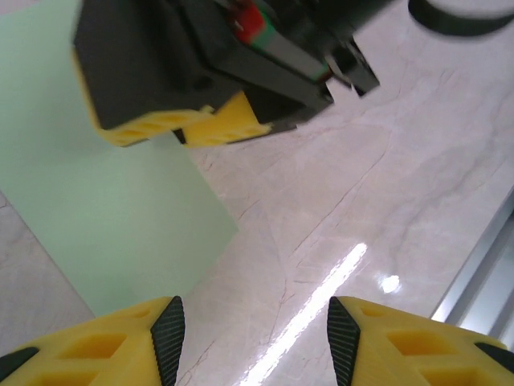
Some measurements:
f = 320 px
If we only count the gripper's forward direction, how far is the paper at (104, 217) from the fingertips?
approx. 83 mm
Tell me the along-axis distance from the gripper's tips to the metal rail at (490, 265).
approx. 109 mm
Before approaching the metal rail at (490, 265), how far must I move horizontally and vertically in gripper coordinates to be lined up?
169 mm right and 71 mm down
